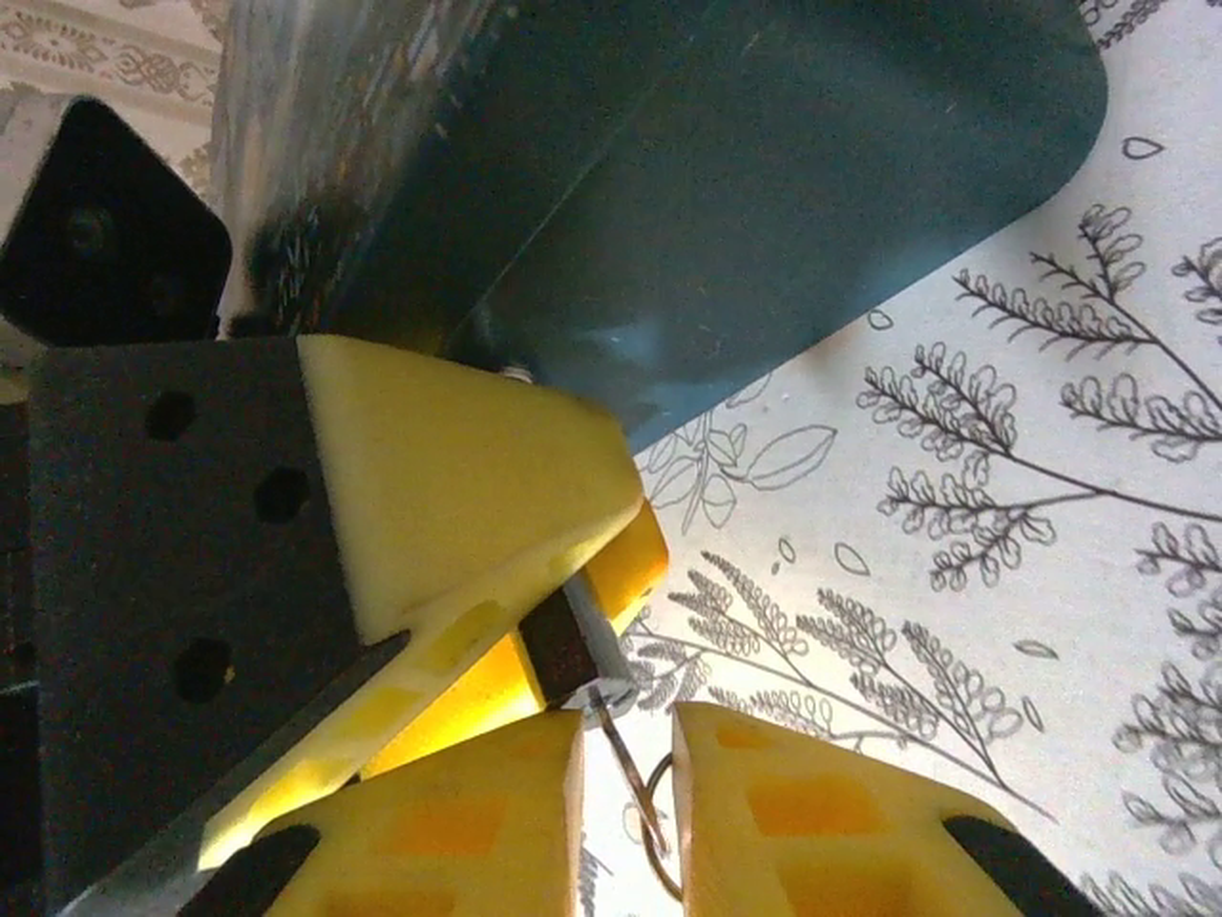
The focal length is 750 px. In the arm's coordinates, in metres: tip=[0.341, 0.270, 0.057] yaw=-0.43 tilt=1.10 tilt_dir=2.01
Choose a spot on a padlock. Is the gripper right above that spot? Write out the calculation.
Padlock: at (558, 652)
Going straight down, the gripper lands at: (626, 742)
Gap right in the picture ≈ -0.001 m
Gap up in the picture ≈ 0.012 m
Picture right, in the arm's axes = (cos(yaw), sin(yaw)) = (cos(-0.43), sin(-0.43)) = (0.909, -0.417)
Picture up, in the arm's axes = (-sin(yaw), cos(yaw)) = (0.417, 0.909)
Move = gap right × picture right + gap up × picture up = -0.001 × (0.909, -0.417) + 0.012 × (0.417, 0.909) = (0.004, 0.011) m
New position = tip + move = (0.341, 0.270) + (0.004, 0.011) = (0.345, 0.281) m
Distance to move = √(0.004² + 0.011²) = 0.012 m
Lined up (within 0.02 m)? 0.012 < 0.02, so yes
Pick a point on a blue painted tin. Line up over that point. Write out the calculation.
Blue painted tin: at (764, 170)
Going straight down, the gripper lands at: (626, 742)
Gap right in the picture ≈ 0.031 m
Gap up in the picture ≈ 0.062 m
Picture right, in the arm's axes = (cos(yaw), sin(yaw)) = (cos(-0.43), sin(-0.43)) = (0.909, -0.417)
Picture up, in the arm's axes = (-sin(yaw), cos(yaw)) = (0.417, 0.909)
Move = gap right × picture right + gap up × picture up = 0.031 × (0.909, -0.417) + 0.062 × (0.417, 0.909) = (0.054, 0.043) m
New position = tip + move = (0.341, 0.270) + (0.054, 0.043) = (0.395, 0.313) m
Distance to move = √(0.054² + 0.043²) = 0.069 m
Lined up before the move (within 0.02 m)? 0.069 ≥ 0.02, so no
